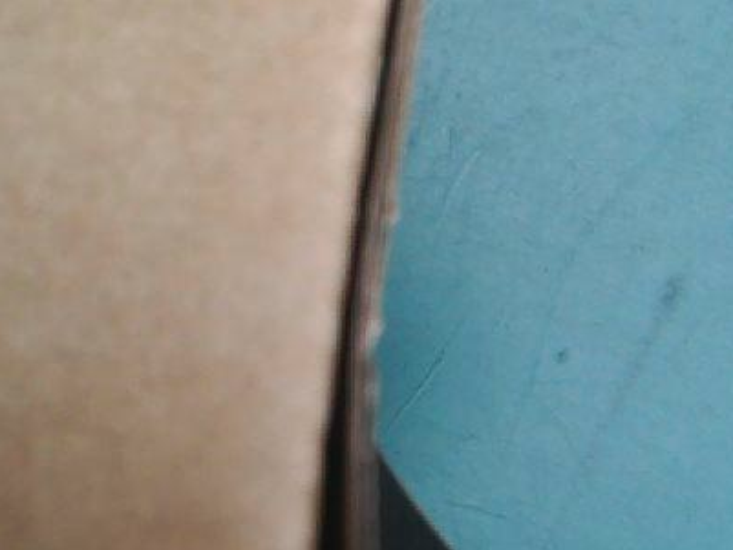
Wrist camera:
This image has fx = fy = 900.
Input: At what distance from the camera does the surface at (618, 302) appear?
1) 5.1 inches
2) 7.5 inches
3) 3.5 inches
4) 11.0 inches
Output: 4) 11.0 inches
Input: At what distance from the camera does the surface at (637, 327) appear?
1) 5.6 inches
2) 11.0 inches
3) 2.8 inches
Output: 2) 11.0 inches
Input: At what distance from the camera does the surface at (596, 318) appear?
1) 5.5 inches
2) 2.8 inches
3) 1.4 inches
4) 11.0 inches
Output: 4) 11.0 inches
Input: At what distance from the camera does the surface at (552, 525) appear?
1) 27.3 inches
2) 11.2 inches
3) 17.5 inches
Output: 2) 11.2 inches
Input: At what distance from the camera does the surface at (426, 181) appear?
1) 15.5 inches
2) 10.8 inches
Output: 2) 10.8 inches
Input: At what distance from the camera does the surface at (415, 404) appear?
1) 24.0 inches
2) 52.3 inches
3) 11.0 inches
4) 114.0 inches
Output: 3) 11.0 inches
